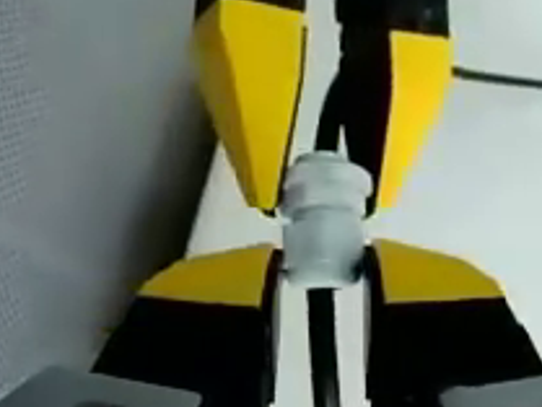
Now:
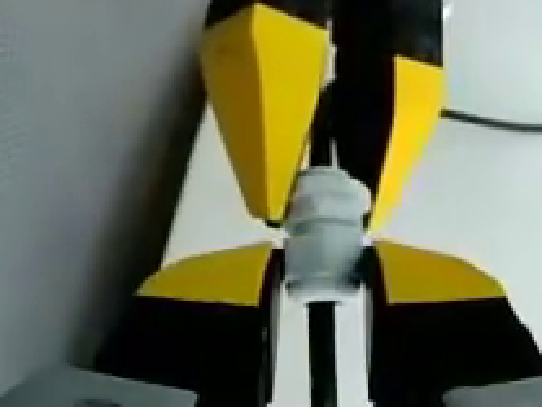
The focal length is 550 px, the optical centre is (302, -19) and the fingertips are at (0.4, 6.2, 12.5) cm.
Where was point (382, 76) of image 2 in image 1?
[380, 53]
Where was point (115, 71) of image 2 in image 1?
[148, 42]
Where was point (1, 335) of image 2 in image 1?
[35, 306]
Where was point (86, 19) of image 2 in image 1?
out of view
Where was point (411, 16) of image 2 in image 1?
out of view
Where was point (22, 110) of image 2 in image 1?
[54, 85]
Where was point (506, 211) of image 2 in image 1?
out of view
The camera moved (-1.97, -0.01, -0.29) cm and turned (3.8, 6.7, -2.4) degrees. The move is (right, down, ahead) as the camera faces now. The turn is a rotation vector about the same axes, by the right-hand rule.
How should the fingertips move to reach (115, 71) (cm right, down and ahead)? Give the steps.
Same point in image 1: (148, 42)
Lens distortion: too large to triangulate
Depth ~ 29.3 cm
Right of the camera ~ -10.5 cm
Down from the camera ~ 5.0 cm
Offset = (right, down, depth) - fingertips = (-10.5, 5.0, 29.3) - (0.4, 6.2, 12.5) = (-10.9, -1.2, 16.8) cm
If I closed now, would that point be between the fingertips? no
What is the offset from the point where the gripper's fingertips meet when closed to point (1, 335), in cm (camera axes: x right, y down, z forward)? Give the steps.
Same point in image 1: (35, 306)
Lens distortion: too large to triangulate
Depth ~ 17.8 cm
Right of the camera ~ -13.3 cm
Down from the camera ~ 15.6 cm
Offset = (right, down, depth) - fingertips = (-13.3, 15.6, 17.8) - (0.4, 6.2, 12.5) = (-13.7, 9.4, 5.3) cm
If I closed now, would that point be between the fingertips? no
